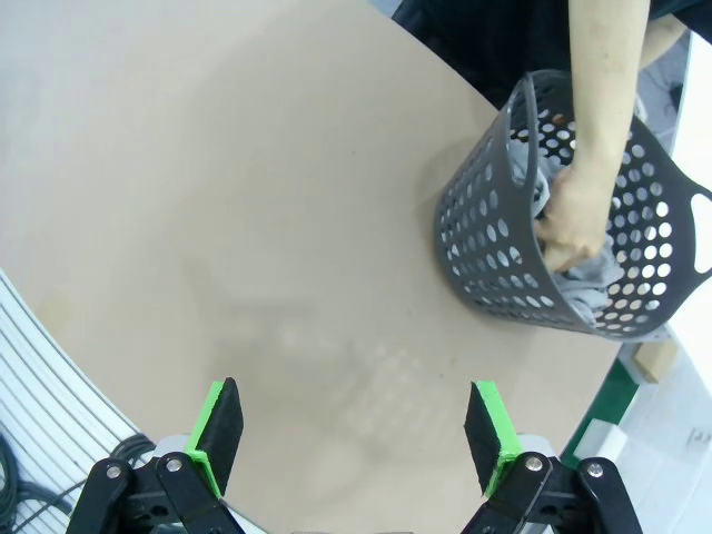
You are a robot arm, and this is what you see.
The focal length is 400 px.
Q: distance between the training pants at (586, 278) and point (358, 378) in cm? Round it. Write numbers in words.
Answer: Twenty-eight centimetres
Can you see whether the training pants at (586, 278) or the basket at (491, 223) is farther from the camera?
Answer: The training pants
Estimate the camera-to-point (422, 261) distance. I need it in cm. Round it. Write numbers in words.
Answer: Forty-six centimetres
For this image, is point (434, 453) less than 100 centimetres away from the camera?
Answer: Yes
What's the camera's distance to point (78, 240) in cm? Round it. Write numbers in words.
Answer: Thirty-seven centimetres
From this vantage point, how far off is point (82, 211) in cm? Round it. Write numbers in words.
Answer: Thirty-seven centimetres
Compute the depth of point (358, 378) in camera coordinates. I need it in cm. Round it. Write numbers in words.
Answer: Forty-two centimetres
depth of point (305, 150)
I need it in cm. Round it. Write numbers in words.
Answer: Forty-four centimetres
